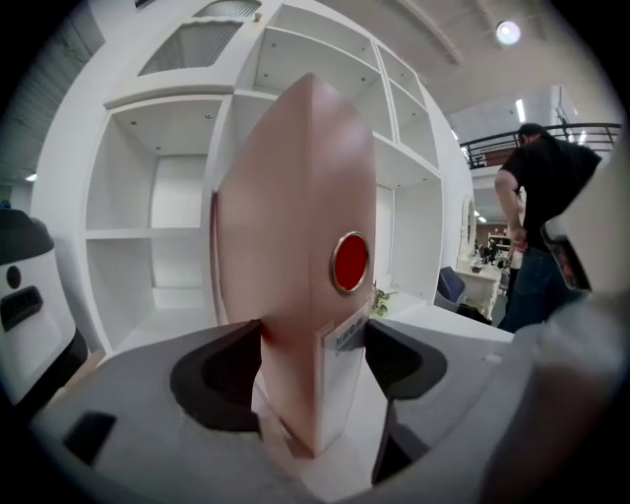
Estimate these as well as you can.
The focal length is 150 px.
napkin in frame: 0.
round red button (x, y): 351,261
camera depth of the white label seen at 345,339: 6.1 centimetres.
